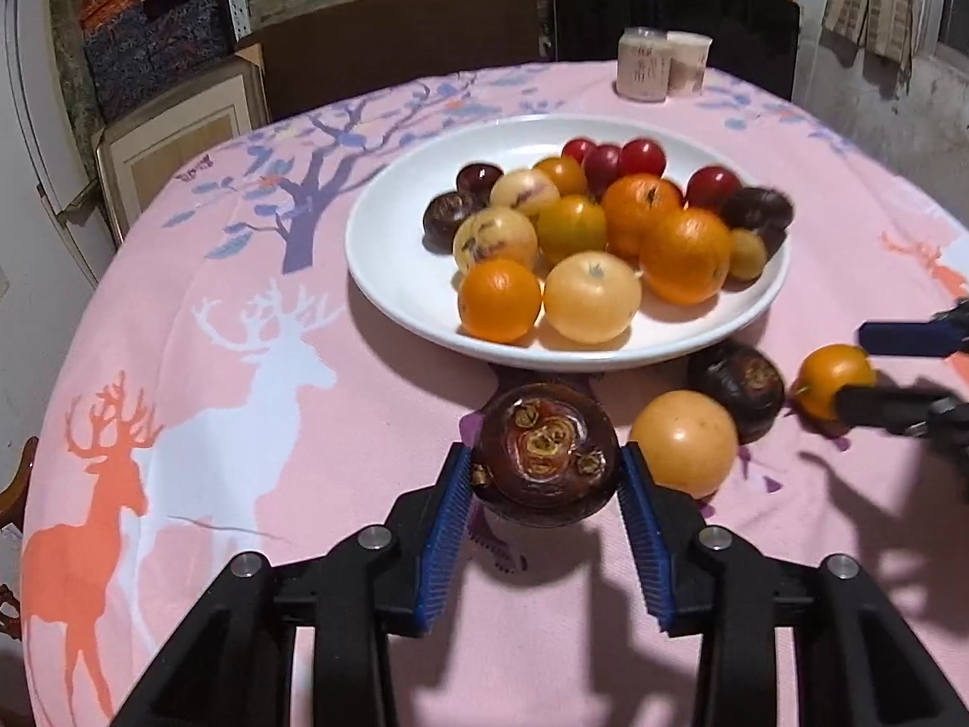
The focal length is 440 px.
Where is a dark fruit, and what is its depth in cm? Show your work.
Pixel: (543, 461)
Edges: (473, 454), (618, 454)
Span in pixels = 618 - 473 = 145 px
Real span ≈ 3.8 cm
Distance = focal length × real span / span in pixels = 440 × 3.8 / 145 = 11.5 cm
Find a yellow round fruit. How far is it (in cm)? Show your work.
Pixel: (591, 297)
Edges: (549, 273), (631, 320)
Span in pixels = √((631 - 549)² + (320 - 273)²) = 95 px
Real span ≈ 4.0 cm
Distance = focal length × real span / span in pixels = 440 × 4.0 / 95 = 18.5 cm
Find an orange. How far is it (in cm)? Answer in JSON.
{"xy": [686, 252], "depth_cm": 18.6}
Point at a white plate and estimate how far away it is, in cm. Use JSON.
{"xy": [408, 281], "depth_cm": 22.4}
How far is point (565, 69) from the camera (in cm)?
54.8
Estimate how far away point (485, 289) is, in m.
0.175
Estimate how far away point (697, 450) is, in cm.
14.4
